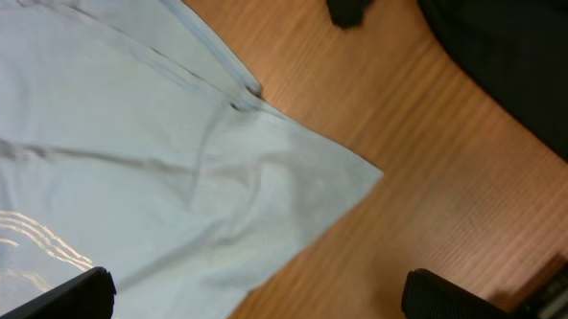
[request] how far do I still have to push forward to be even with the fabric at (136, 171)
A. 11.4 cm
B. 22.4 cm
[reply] B
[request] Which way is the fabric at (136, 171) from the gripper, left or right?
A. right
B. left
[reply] B
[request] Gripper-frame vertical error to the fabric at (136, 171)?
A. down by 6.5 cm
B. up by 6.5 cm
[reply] A
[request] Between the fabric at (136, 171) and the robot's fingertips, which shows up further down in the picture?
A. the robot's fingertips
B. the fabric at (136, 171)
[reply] A
